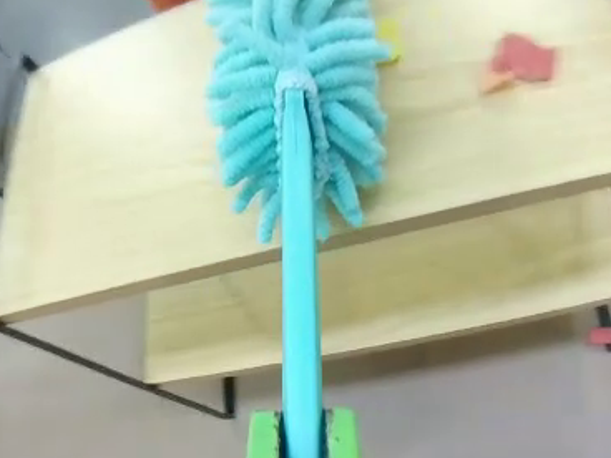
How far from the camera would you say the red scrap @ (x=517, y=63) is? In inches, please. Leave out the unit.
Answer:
10.8
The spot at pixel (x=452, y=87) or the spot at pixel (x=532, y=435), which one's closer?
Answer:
spot at pixel (x=452, y=87)
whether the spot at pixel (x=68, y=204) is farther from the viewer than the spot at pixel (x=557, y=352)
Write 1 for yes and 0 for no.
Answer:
0
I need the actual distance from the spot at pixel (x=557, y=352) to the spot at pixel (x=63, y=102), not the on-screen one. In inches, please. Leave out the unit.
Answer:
18.9
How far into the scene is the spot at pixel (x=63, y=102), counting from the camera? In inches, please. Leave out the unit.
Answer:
15.3
